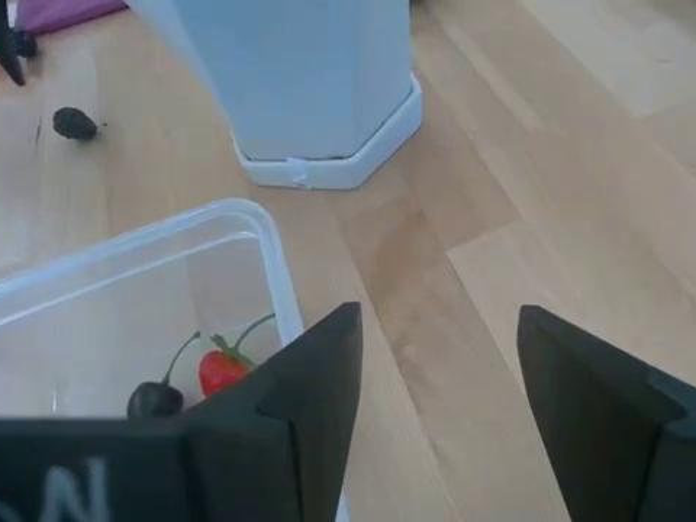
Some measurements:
the dark berry near (73, 123) distance from viewpoint (centimeters):
33.8
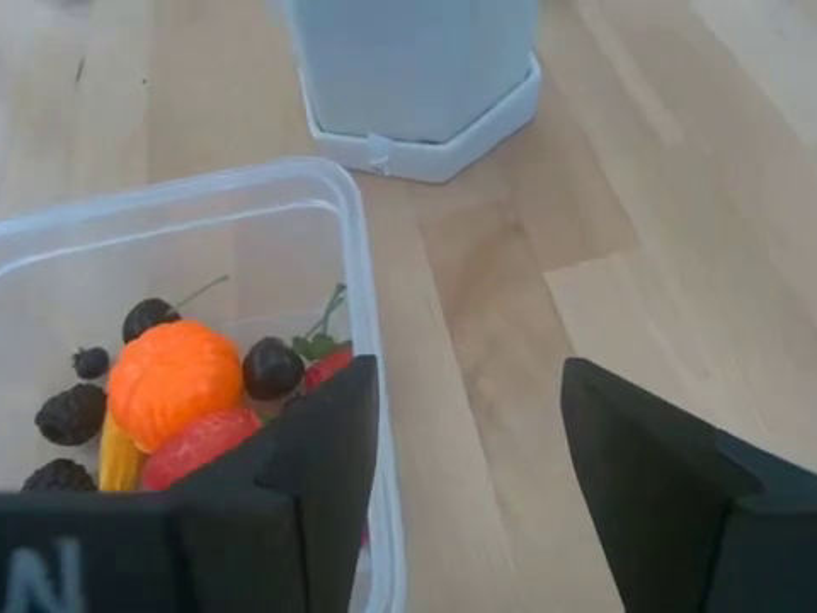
the strawberry near (217, 433) distance from viewpoint (centimeters):
18.6
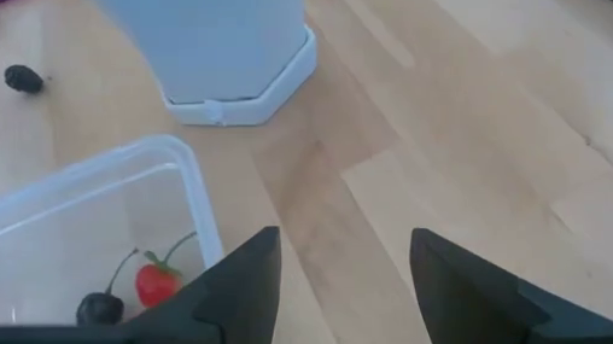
the red strawberry near (159, 279) distance from viewpoint (centimeters):
22.1
